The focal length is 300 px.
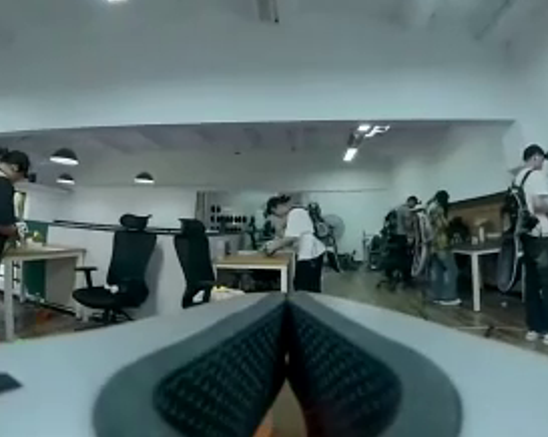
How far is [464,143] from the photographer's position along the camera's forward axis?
4106mm

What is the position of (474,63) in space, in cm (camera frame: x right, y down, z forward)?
(225.8, -164.4, 265.8)

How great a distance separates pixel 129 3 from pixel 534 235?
4789 millimetres

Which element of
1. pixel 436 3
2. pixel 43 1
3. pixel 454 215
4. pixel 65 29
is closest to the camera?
pixel 436 3

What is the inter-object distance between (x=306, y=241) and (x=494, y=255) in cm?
280.2

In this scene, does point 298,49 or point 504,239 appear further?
point 298,49

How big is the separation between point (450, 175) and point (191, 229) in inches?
167.16

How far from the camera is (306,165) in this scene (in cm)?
536.0

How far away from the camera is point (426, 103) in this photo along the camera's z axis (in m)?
2.743

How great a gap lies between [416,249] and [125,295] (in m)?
3.540

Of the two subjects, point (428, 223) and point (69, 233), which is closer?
point (69, 233)

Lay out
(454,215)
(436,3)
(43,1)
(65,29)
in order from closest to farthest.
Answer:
(436,3)
(43,1)
(65,29)
(454,215)

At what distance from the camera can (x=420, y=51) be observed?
2.740m

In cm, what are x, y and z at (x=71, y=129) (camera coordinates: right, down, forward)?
(-246.6, -96.3, 320.1)

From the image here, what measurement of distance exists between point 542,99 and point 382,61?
69.77 inches

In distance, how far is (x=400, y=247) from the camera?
203.18 inches

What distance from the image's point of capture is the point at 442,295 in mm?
3738

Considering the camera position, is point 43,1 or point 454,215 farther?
point 454,215

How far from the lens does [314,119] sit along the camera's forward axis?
2881mm

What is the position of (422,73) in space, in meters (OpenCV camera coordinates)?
(1.595, -1.500, 2.743)

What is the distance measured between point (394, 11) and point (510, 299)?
3.875m

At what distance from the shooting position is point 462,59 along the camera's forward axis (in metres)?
2.678

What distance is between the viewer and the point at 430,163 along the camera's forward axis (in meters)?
5.021
